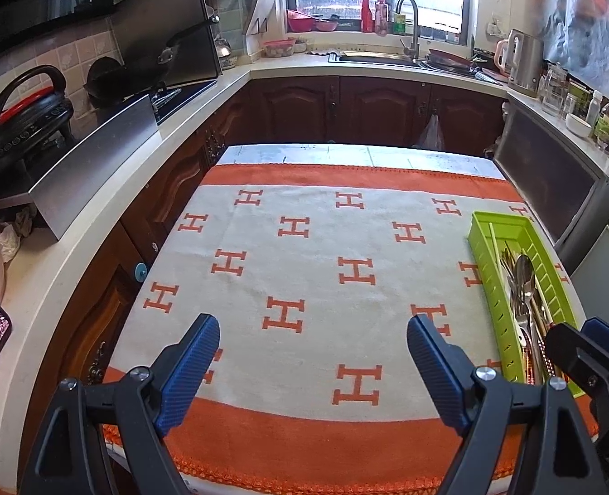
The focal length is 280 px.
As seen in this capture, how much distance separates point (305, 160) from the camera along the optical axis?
22.31 inches

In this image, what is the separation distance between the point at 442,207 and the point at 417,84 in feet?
2.422

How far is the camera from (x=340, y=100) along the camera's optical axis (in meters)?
0.973

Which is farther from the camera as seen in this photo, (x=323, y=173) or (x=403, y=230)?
(x=323, y=173)

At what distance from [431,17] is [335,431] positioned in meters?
1.843

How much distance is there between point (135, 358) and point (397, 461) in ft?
1.029

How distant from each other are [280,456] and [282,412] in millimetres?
47

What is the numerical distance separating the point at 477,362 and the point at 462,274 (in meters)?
0.131

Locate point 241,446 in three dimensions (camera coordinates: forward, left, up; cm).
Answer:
(21.6, 6.3, -19.5)

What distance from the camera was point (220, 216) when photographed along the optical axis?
45.2 centimetres

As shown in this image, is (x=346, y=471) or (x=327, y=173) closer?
(x=346, y=471)

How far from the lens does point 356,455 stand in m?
0.206

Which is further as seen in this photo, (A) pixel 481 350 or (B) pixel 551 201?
(B) pixel 551 201

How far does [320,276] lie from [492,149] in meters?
1.147

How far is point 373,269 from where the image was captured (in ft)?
1.179

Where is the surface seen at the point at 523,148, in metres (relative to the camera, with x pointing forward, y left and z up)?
(0.773, -0.840, 0.375)

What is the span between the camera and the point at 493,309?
28.6 centimetres

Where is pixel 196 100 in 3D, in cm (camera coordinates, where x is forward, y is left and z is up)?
(66.1, 30.7, 40.8)

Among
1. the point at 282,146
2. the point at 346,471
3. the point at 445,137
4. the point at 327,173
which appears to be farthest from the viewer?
the point at 445,137

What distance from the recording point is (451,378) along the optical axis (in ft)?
0.235

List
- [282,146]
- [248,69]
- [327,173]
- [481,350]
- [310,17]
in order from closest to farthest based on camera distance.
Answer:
[481,350]
[327,173]
[282,146]
[248,69]
[310,17]

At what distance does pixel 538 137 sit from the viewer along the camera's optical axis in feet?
2.192

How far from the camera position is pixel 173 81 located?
2.750 ft
